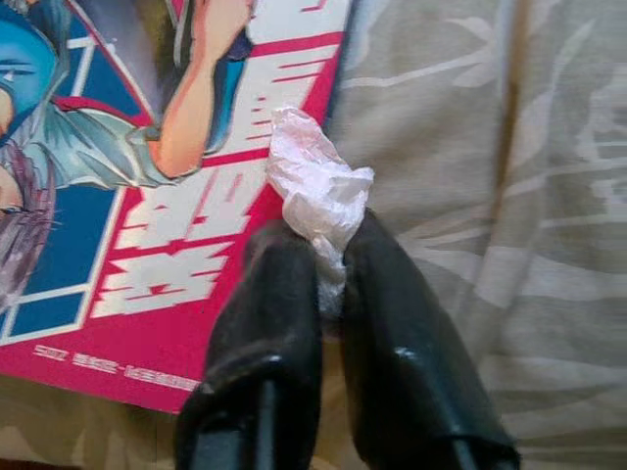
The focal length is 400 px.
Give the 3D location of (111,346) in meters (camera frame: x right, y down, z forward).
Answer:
(-0.056, 0.031, 0.111)

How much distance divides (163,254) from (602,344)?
0.119m

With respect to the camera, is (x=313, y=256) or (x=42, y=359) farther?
(x=42, y=359)

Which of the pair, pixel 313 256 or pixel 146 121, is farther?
pixel 146 121

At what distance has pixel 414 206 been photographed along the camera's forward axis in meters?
0.099

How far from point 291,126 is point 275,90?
0.035 ft

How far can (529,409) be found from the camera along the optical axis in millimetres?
104

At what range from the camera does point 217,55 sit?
10.7 centimetres

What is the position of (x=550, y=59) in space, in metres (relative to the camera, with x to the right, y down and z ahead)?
(0.063, -0.046, 0.103)

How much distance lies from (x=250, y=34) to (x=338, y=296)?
7.4 centimetres

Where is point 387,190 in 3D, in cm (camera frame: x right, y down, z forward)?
(1.9, -1.1, 9.9)

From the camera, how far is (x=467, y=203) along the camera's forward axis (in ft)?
0.336

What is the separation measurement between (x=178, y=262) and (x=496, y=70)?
10.0cm

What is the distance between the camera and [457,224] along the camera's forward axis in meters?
0.102

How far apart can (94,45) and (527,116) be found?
12.2 cm

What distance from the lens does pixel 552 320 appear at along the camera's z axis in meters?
0.101

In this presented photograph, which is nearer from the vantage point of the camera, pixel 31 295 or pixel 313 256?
pixel 313 256

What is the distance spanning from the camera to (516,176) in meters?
0.101

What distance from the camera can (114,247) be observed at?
111mm

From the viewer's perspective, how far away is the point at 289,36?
0.346ft

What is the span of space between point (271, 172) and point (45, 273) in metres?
0.072
